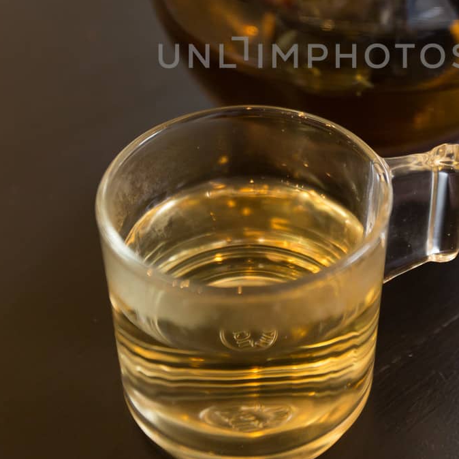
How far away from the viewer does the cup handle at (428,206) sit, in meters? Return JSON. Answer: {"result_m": 0.425}
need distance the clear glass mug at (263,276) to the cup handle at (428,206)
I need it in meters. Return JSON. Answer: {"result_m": 0.051}
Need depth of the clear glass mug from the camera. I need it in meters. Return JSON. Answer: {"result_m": 0.438}
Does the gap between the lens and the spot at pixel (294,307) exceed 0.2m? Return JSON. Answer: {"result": true}
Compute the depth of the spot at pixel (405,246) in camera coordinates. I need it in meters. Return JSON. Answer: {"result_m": 0.429}
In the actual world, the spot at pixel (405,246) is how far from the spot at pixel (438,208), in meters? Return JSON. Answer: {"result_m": 0.014}
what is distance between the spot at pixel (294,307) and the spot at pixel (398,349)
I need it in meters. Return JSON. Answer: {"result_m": 0.069}
